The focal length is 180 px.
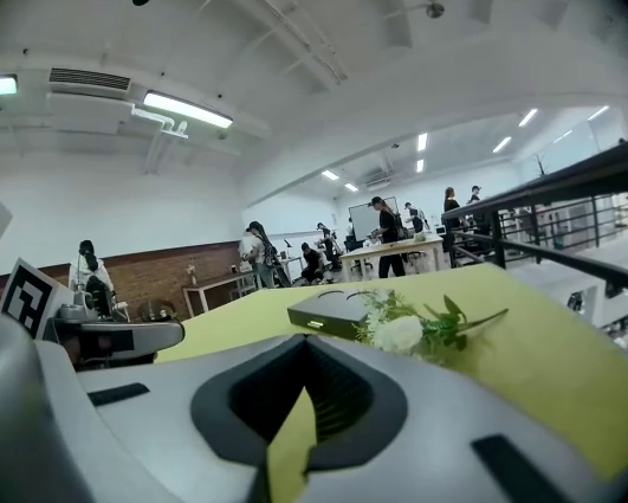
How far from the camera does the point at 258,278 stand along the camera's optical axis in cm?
314.7

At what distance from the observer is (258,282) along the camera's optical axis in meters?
3.158

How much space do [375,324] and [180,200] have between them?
3457mm

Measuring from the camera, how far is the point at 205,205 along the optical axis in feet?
9.613

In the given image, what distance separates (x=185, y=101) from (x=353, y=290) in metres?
2.458

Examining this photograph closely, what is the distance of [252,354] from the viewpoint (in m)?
0.078

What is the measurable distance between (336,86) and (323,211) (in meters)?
3.304

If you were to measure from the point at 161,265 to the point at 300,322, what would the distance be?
294.4 cm

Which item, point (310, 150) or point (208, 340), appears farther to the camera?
point (310, 150)

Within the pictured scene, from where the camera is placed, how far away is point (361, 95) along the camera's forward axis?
79.78 inches

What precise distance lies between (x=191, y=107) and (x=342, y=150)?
2.023 meters

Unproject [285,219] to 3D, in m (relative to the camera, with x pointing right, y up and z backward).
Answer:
(-0.730, 0.827, -4.523)

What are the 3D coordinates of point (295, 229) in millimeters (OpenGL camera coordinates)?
(-508, 607, -4759)

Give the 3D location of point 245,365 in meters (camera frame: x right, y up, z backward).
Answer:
(-0.030, -0.050, -0.068)

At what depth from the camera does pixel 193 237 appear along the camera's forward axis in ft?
8.886

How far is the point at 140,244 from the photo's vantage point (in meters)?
1.992

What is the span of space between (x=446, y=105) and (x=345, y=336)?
9.078ft

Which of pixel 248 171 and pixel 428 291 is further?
pixel 248 171

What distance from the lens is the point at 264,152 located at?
309.8 centimetres

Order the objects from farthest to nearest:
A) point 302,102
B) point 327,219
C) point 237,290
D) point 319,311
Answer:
point 327,219 → point 237,290 → point 302,102 → point 319,311

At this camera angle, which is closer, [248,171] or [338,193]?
[248,171]

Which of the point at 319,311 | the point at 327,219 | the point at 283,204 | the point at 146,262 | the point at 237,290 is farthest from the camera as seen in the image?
the point at 327,219

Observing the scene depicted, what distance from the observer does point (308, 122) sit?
253.4 centimetres
